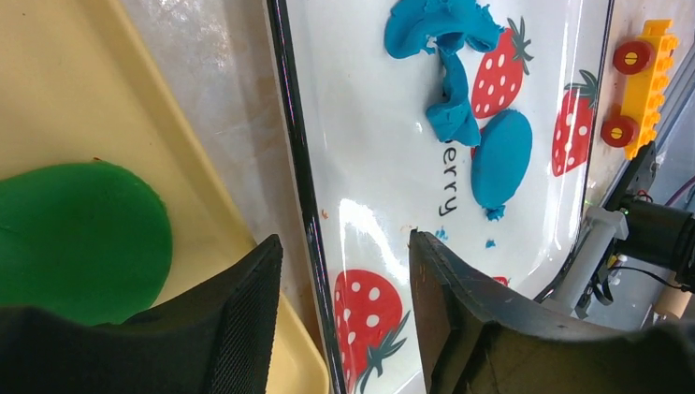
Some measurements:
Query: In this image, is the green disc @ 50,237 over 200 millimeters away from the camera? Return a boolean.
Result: false
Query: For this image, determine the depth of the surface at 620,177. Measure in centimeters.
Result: 43.5 centimeters
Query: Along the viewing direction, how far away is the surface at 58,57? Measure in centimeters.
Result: 10.3 centimeters
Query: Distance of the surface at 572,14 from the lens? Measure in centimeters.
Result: 26.7 centimeters
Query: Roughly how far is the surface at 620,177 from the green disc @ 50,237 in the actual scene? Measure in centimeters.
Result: 50.1 centimeters
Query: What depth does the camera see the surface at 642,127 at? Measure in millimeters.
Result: 352 millimeters
